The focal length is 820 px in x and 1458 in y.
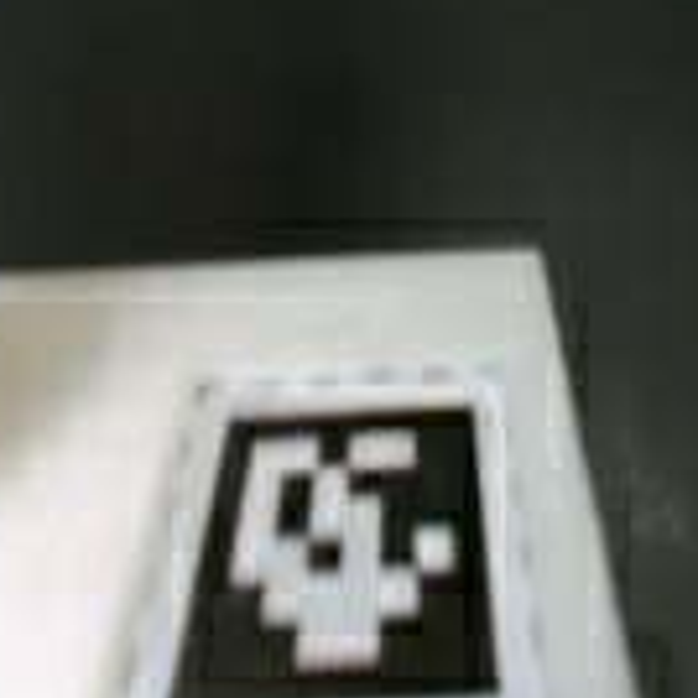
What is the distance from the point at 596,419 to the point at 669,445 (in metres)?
0.01

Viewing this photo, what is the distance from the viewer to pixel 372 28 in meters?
0.13

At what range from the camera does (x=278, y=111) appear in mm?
130

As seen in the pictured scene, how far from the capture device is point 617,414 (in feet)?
0.47

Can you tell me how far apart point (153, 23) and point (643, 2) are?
2.99 inches

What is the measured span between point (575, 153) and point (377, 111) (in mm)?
33

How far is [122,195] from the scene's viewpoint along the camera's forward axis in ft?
0.44

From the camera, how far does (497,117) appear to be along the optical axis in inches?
5.10

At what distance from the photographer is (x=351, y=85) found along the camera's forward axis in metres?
0.13

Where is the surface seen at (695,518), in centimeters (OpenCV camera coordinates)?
(6.3, 1.7, 14.6)

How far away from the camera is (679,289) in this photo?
0.446 feet

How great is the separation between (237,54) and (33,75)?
3.0cm

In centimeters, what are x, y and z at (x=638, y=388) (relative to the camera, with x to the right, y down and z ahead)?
(5.0, 0.4, 14.0)

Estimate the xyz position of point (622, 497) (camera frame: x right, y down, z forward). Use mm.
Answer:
(49, 15, 145)

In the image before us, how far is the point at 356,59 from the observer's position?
0.13 meters

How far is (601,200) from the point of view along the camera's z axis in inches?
5.22

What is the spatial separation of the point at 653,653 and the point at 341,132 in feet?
0.27
